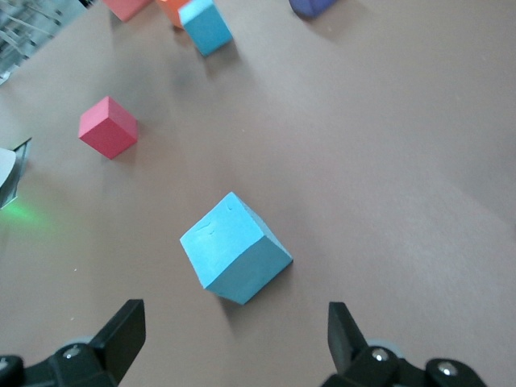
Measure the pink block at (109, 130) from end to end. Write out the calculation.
Physical size: about 8.3 cm
Opposite edges: (88, 109), (127, 148)
Apparent size = sqrt((127 - 88)^2 + (148 - 109)^2) = 55 px
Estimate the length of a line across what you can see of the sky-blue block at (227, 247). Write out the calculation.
Physical size: about 8.1 cm
Opposite edges: (201, 219), (262, 286)
Apparent size = sqrt((262 - 201)^2 + (286 - 219)^2) = 91 px
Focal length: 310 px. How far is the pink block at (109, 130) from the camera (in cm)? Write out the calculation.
Depth = focal length * physical size / apparent size = 310 * 8.3 / 55 = 46.8 cm
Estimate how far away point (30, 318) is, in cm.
41.1
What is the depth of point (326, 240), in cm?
27.7
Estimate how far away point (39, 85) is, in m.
0.889
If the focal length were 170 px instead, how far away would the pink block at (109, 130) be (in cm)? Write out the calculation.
Depth = focal length * physical size / apparent size = 170 * 8.3 / 55 = 25.7 cm
